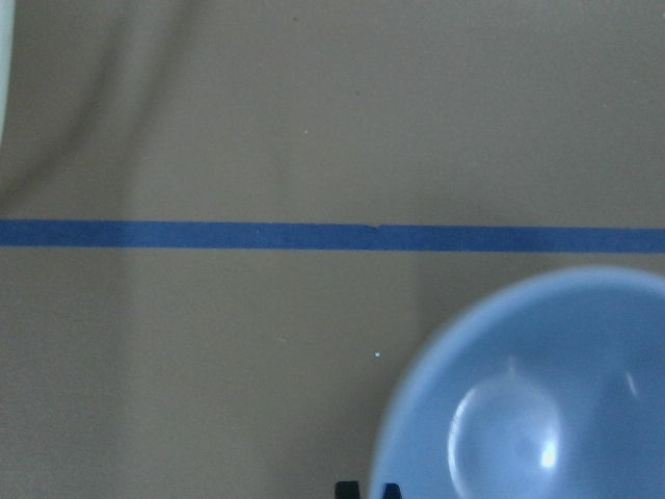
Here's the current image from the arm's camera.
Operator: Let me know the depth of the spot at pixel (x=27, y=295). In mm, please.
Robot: around 174mm
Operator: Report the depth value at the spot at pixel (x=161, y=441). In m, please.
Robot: around 0.179m
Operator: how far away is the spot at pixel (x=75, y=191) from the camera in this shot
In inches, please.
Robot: around 6.9in
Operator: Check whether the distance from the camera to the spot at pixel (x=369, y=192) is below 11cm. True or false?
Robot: false
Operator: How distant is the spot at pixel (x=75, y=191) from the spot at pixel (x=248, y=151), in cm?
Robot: around 6.4cm
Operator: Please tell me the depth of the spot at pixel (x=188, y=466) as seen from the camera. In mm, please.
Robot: around 180mm
